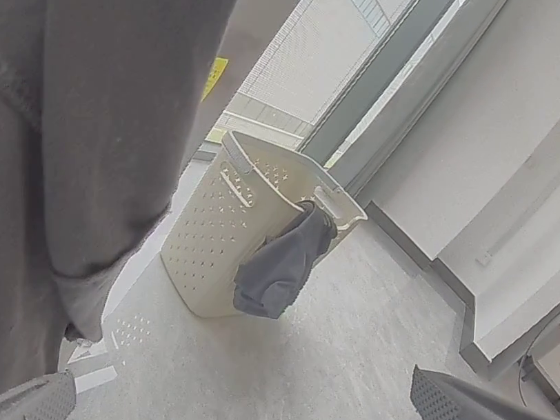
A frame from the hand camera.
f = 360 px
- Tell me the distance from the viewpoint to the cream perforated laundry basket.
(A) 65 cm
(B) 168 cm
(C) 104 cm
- A
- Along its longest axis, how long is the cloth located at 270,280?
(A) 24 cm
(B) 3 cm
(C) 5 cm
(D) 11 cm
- A
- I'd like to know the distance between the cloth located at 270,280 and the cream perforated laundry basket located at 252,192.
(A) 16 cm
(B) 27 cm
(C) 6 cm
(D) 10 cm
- A
